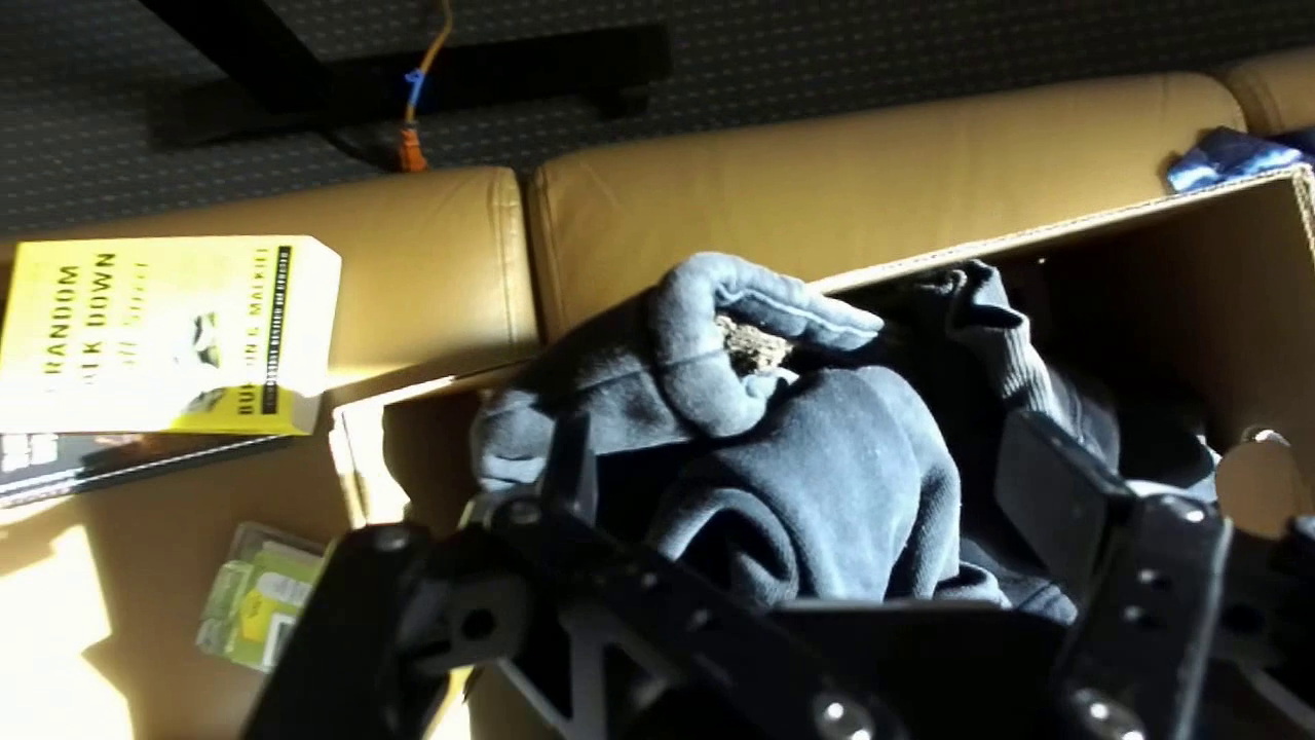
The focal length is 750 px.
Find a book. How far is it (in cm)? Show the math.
Pixel: (166, 332)
Edge pixels: (169, 430), (170, 237)
Span in the image = √((170 - 169)² + (430 - 237)²) = 193 px
Actual span ≈ 14.0 cm
Distance = focal length × actual span / span in the image = 750 × 14.0 / 193 = 54.4 cm
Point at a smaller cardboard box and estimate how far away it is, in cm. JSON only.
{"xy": [1175, 273], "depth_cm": 34.7}
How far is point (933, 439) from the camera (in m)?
0.277
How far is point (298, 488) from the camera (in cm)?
53.3
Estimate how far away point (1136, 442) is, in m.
0.326
